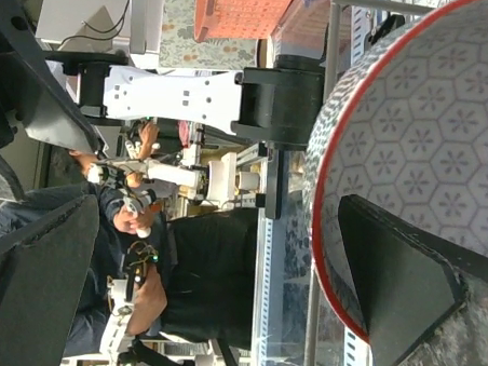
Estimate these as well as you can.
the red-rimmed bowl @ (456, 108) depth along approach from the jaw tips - 15 mm
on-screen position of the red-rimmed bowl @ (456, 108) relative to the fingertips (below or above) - above
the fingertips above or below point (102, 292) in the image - above
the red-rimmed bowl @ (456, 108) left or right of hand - right
